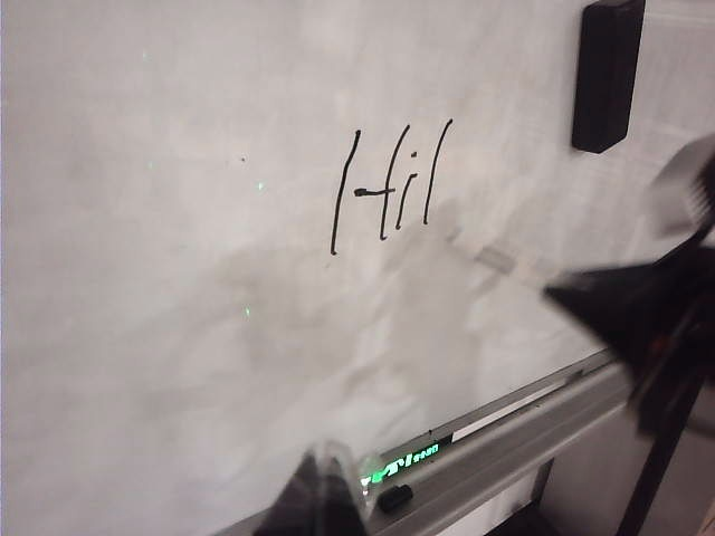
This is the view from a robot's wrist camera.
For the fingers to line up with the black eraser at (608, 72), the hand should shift 0.202 metres right.
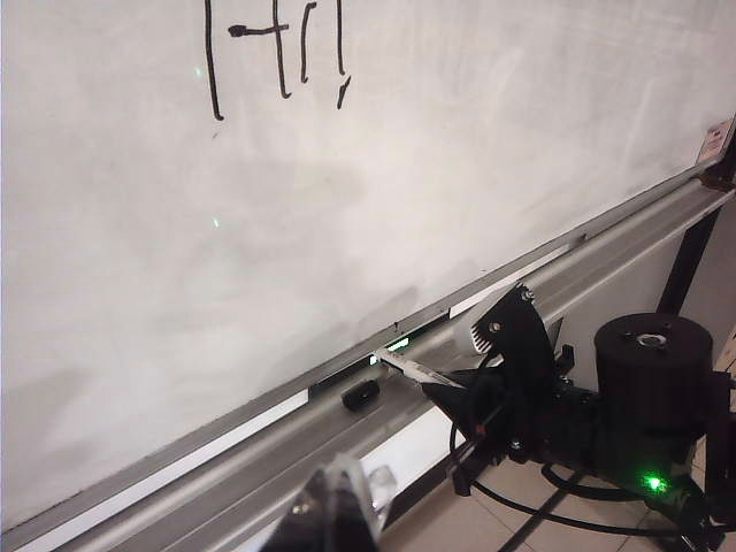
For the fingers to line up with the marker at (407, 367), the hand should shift 0.033 metres right.
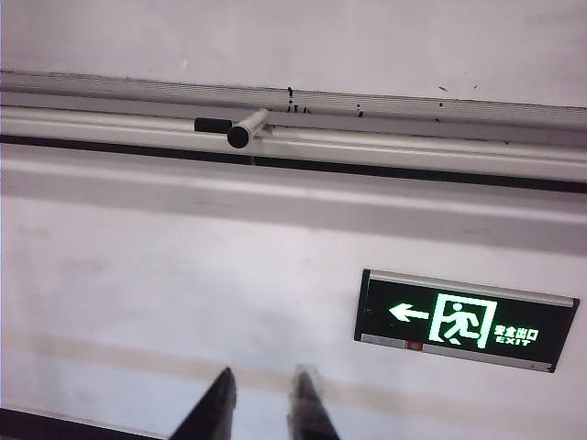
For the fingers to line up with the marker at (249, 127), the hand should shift 0.030 metres left.
